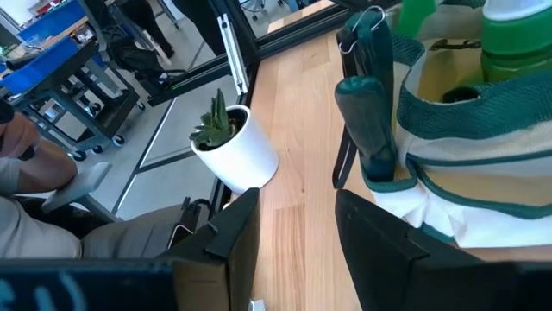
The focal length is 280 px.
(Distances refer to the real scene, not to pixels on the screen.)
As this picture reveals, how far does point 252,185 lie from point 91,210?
824 millimetres

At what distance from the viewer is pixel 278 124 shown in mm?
388

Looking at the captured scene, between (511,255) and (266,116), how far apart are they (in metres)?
0.313

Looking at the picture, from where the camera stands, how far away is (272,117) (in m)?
0.408

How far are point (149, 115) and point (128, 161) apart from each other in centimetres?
73.8

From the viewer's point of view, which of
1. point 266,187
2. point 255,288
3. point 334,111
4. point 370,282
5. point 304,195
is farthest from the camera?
point 334,111

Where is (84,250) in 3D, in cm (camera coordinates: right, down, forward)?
(-47.0, 23.8, 68.4)

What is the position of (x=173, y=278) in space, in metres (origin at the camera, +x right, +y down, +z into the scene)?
(-0.012, 0.015, 0.034)

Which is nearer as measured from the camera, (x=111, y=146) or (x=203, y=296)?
(x=203, y=296)

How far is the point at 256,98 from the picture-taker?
1.532 ft

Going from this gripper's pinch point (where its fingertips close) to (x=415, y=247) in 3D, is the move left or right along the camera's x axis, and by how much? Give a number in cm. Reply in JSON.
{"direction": "right", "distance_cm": 2.2}

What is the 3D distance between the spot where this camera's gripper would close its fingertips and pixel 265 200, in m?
0.198

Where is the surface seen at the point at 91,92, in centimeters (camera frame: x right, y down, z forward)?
(-207.1, -69.4, 314.4)

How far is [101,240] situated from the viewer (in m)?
0.677

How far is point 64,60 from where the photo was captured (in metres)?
2.453

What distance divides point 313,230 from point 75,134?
333.7 cm

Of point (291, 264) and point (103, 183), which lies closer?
point (291, 264)

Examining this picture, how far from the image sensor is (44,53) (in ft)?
7.560

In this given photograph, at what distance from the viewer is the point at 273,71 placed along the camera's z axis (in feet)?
1.665

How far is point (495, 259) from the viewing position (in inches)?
7.03

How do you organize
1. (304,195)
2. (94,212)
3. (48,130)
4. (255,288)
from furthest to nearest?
(48,130), (94,212), (304,195), (255,288)

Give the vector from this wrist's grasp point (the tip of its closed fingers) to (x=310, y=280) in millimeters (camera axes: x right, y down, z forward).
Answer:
(18, 83, 114)

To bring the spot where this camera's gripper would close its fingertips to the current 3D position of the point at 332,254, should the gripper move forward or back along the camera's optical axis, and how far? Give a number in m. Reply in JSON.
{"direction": "forward", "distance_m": 0.120}

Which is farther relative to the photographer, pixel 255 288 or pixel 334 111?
pixel 334 111

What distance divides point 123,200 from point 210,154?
6.916 ft

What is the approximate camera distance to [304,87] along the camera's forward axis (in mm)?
421

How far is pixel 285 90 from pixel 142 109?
317.7 cm
